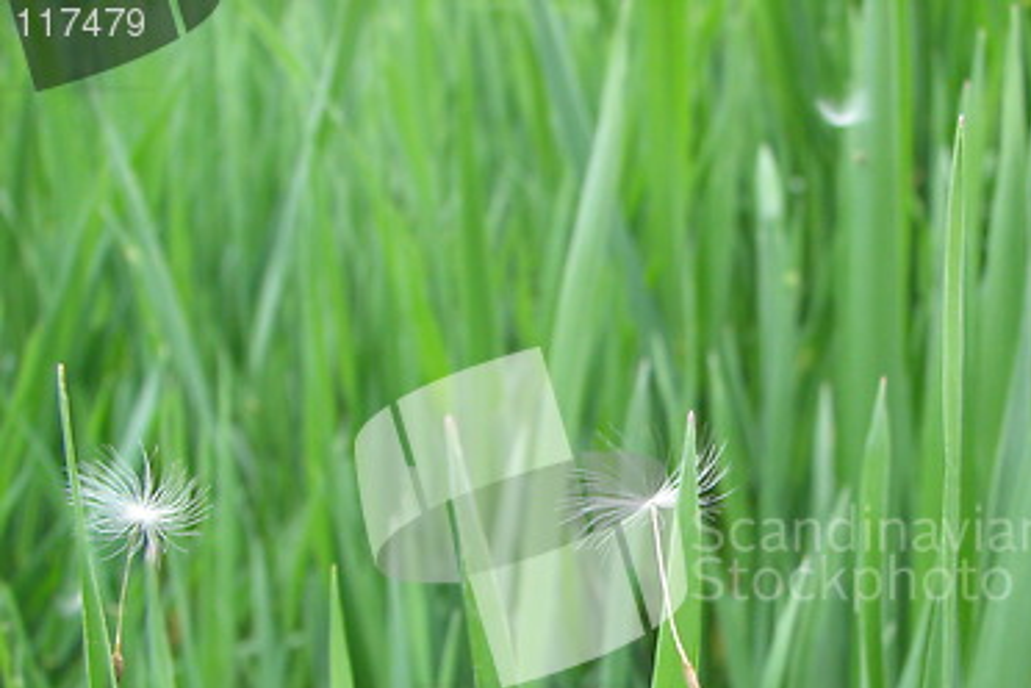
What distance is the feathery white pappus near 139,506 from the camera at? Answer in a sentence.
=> That's 0.173 meters.
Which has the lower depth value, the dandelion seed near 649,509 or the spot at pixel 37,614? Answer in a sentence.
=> The nearer one is the dandelion seed near 649,509.
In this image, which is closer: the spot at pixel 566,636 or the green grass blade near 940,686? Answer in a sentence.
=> It's the green grass blade near 940,686.
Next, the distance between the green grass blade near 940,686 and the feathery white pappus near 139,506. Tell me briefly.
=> roughly 0.062 meters
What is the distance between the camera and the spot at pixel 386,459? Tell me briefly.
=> 0.203 meters from the camera.
